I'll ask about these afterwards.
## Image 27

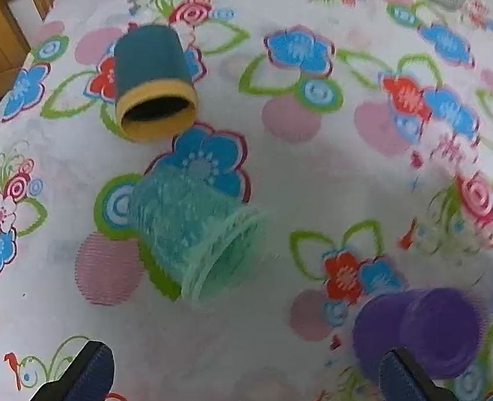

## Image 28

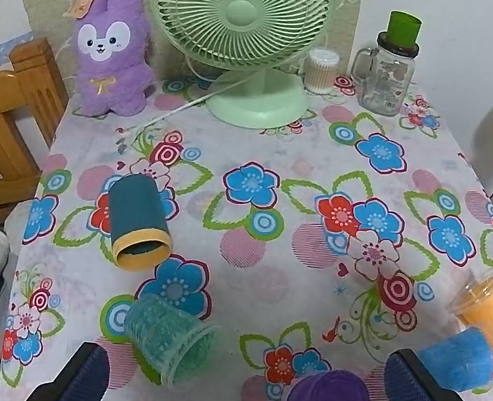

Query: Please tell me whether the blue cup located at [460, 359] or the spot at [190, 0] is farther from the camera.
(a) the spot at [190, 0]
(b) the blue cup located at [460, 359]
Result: a
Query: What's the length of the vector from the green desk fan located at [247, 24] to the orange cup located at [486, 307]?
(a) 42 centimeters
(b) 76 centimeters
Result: a
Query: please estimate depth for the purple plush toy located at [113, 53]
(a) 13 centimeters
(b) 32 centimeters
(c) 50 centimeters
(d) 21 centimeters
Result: c
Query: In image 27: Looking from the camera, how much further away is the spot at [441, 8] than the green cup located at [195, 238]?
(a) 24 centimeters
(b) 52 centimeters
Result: a
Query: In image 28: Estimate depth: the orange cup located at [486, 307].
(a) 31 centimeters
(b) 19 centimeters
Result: a
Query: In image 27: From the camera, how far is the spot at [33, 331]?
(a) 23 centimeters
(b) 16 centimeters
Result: a
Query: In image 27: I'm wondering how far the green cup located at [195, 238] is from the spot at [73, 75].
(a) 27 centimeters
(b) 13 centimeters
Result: a
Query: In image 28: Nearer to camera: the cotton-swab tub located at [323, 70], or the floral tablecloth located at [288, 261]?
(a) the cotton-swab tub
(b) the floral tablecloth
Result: b
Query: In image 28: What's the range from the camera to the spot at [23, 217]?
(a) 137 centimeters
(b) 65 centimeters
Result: b
